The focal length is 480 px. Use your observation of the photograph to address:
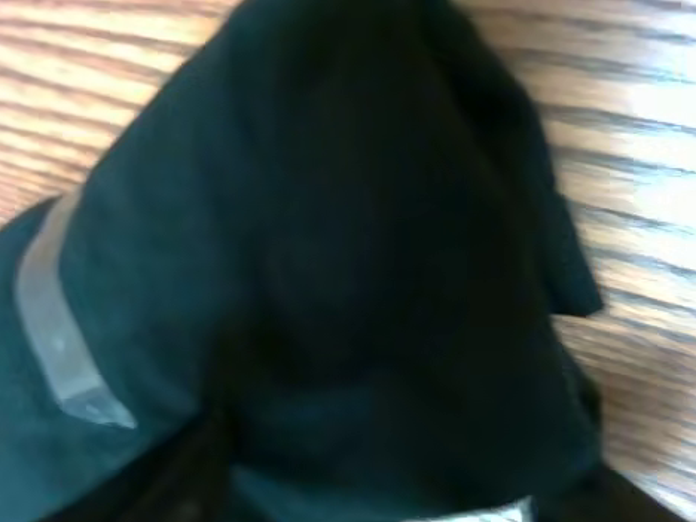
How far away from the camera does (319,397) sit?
0.09 meters

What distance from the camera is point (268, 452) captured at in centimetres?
9.4

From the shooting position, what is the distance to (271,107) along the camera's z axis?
0.09 metres

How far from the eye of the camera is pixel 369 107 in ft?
0.27

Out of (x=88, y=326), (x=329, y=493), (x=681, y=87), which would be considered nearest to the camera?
(x=681, y=87)

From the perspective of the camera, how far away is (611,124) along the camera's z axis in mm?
77

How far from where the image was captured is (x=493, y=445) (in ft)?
0.27

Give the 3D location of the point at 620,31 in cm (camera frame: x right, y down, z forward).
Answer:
(4.3, -3.6, 7.4)

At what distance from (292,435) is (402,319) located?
0.102ft

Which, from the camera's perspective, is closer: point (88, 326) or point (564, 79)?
point (564, 79)

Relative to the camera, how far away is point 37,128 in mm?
129

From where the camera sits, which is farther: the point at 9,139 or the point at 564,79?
the point at 9,139

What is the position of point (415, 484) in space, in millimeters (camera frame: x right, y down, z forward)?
(13, 42, 90)

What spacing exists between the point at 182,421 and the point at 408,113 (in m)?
0.08

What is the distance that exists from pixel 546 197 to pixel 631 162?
1.4 centimetres

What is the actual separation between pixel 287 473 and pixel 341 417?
0.02 metres

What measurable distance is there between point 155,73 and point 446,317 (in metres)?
0.08

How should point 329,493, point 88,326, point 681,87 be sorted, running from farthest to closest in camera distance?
1. point 88,326
2. point 329,493
3. point 681,87

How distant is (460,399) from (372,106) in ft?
0.18

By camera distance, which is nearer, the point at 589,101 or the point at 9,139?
the point at 589,101

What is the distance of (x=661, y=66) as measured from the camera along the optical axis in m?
0.07

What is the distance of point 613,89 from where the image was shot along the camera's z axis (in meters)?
0.08

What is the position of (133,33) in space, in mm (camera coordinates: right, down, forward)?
(-48, -51, 110)
